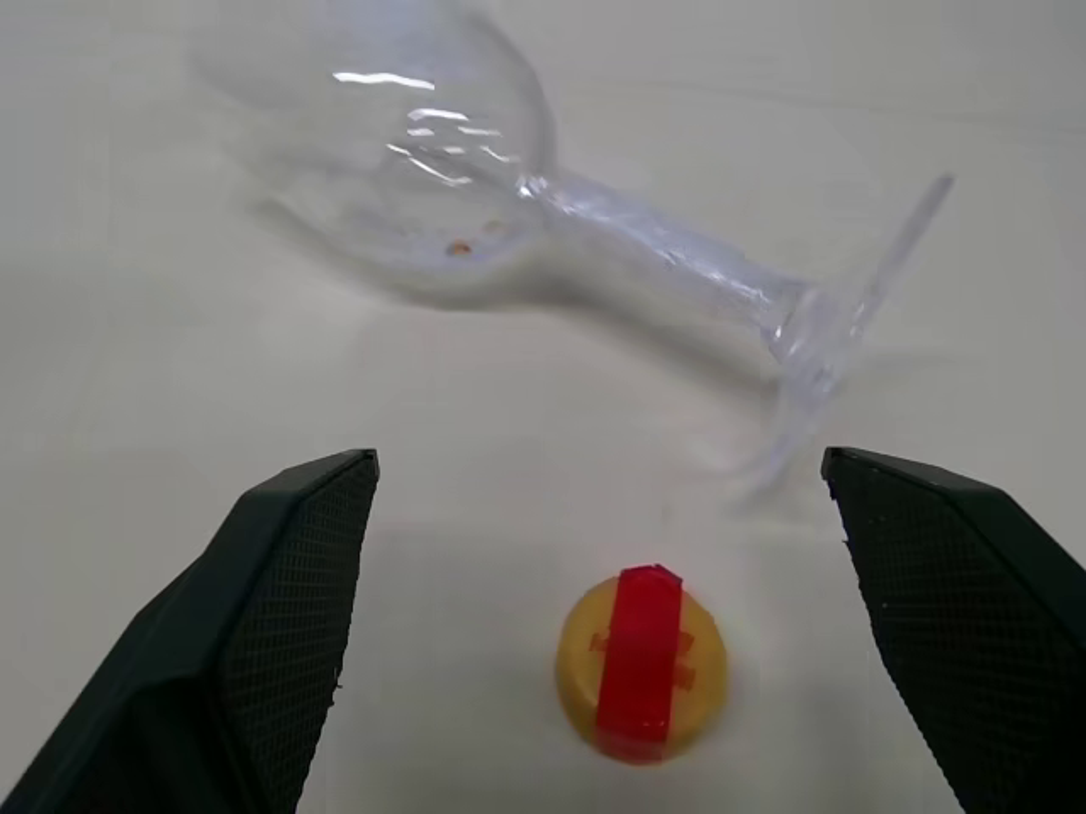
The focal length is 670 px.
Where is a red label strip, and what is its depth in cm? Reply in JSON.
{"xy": [642, 643], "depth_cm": 10.6}
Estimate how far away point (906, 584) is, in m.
0.080
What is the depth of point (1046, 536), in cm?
6.7
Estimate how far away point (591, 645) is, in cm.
10.7
